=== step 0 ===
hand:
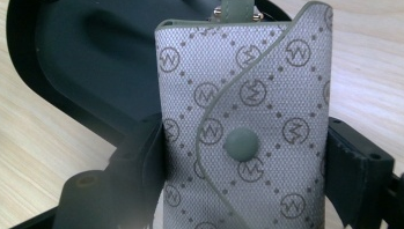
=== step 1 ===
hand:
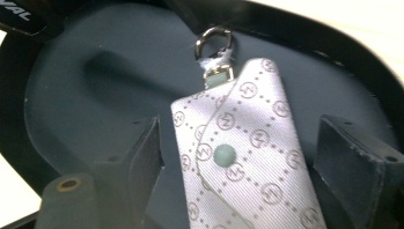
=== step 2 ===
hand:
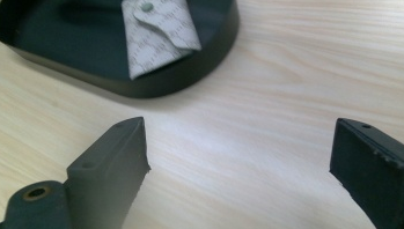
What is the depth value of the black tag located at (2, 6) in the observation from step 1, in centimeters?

About 16 cm.

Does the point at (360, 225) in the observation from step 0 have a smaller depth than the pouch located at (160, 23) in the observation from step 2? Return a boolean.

True

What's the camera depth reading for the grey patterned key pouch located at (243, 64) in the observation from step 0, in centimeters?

About 8 cm.

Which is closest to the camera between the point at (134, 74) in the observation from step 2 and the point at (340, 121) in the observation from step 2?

The point at (340, 121) in the observation from step 2.

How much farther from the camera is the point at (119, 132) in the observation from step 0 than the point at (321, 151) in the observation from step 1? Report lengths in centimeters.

14 cm.

